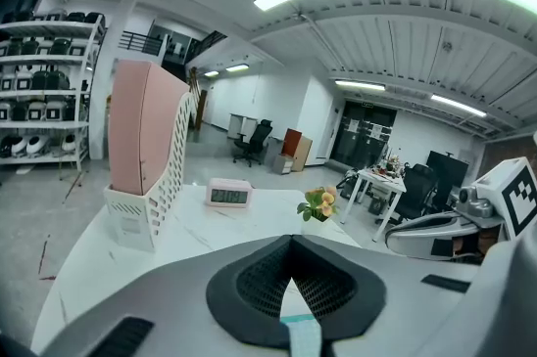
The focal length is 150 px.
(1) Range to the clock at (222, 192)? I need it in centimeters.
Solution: 40.5cm
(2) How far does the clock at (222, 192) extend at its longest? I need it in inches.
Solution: 5.1in
